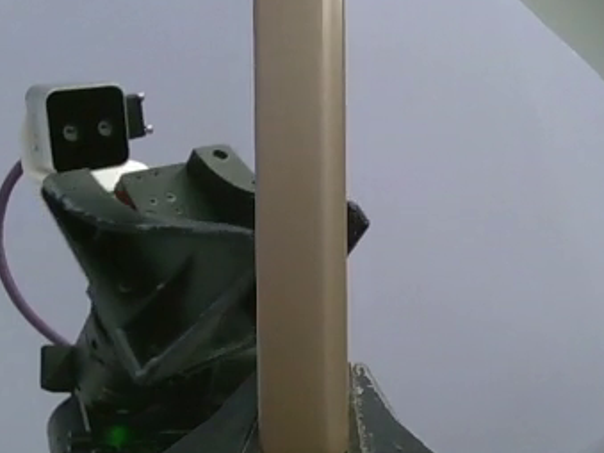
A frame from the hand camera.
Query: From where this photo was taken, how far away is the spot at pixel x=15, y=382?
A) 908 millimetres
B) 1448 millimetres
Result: A
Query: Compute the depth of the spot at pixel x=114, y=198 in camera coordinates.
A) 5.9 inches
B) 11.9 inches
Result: B
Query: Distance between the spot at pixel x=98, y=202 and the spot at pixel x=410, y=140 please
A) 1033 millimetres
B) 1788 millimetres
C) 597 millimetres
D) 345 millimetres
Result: C
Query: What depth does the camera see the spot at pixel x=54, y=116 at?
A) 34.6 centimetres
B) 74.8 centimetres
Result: A
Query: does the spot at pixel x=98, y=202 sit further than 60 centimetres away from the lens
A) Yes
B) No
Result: B
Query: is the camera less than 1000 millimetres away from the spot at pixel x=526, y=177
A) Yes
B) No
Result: A
